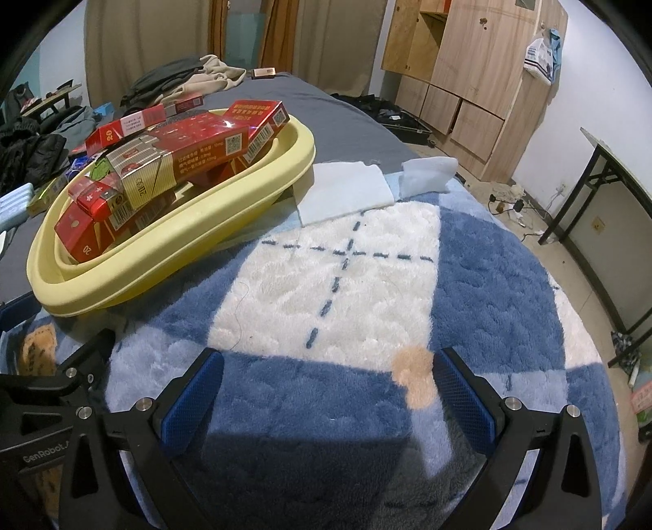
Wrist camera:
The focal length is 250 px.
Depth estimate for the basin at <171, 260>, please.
10.2cm.
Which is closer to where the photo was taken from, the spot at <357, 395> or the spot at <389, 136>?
The spot at <357, 395> is nearer the lens.
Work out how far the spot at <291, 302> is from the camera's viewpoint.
Around 11.9cm.
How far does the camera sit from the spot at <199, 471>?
Approximately 6.7cm.
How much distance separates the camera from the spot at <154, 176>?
Around 10.2cm.
